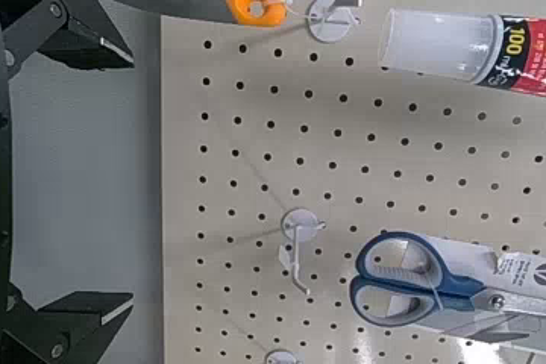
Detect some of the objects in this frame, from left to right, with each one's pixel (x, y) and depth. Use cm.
metal pegboard hook: [299, 225], 31.0 cm
metal pegboard hook: [328, 20], 25.4 cm

